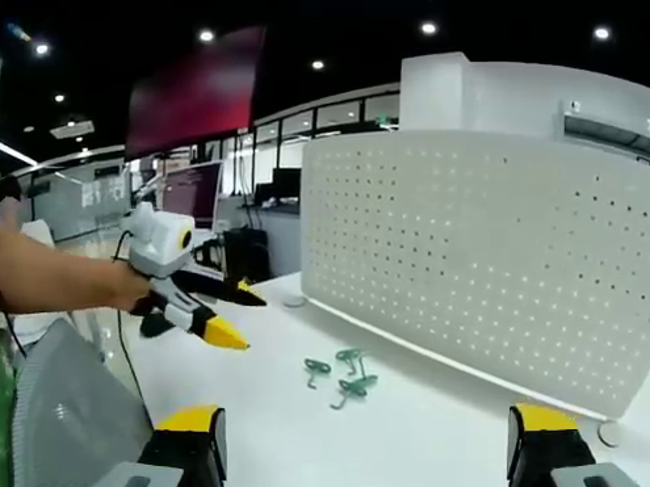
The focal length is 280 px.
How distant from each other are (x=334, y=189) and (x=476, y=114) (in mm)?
2647

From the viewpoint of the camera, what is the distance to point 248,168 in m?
5.866

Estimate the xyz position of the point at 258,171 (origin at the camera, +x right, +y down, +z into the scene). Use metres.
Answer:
(-1.485, -1.594, 5.845)

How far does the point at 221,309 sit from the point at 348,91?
167.37 inches

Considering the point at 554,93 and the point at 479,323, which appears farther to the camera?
the point at 554,93

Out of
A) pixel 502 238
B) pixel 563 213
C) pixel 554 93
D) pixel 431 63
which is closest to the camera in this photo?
pixel 563 213

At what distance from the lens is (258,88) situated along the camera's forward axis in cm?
66.2

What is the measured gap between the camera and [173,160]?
5161 mm

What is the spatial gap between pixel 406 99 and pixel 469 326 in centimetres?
289.2

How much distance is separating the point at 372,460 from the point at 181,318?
257 mm

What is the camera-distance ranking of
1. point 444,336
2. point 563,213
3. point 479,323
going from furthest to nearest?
point 444,336
point 479,323
point 563,213

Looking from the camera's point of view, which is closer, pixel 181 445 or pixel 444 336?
pixel 181 445

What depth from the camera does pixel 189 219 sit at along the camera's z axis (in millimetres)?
306

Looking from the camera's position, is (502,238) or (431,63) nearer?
(502,238)

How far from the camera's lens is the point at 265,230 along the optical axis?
274.2 centimetres

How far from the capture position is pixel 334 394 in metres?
0.347

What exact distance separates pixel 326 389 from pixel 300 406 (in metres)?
0.051

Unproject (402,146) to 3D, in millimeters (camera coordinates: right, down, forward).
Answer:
(119, -160, 418)

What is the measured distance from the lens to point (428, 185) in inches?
15.51

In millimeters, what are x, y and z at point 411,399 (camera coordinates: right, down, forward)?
(116, 215, 327)

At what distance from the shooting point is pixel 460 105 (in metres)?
2.214

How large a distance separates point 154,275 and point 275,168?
2958 mm

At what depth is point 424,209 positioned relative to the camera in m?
0.405
